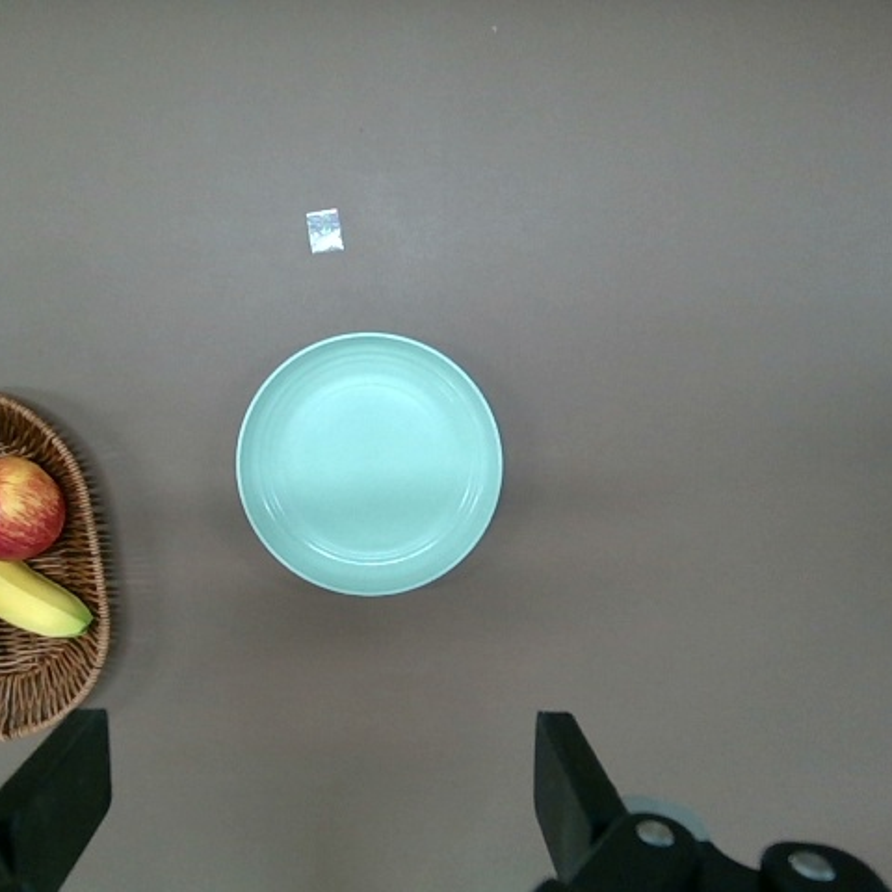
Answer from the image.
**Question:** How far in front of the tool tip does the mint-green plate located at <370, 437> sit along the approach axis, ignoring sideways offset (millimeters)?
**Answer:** 390 mm.

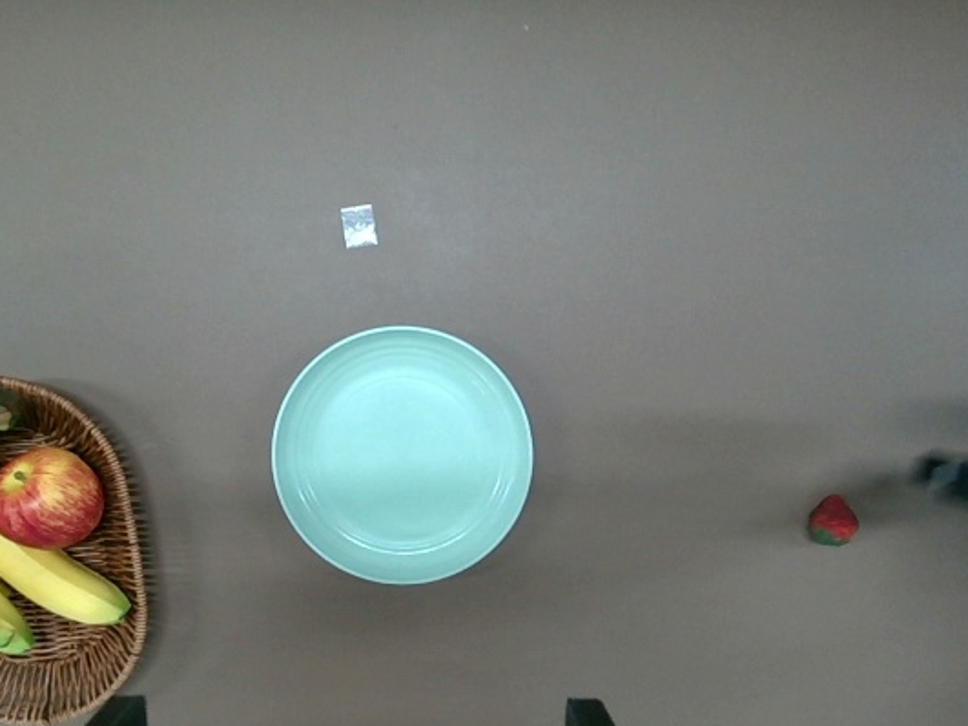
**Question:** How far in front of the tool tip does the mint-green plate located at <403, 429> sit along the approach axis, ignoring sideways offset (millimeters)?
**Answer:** 390 mm.

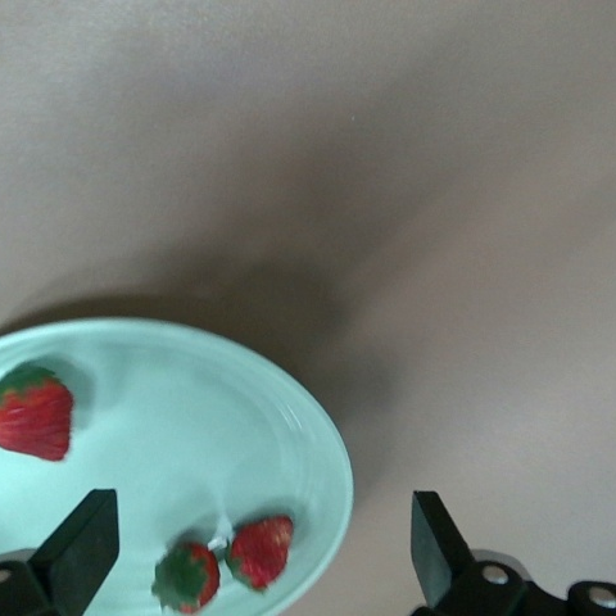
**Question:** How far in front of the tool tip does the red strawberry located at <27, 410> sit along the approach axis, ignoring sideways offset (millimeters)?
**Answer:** 19 mm.

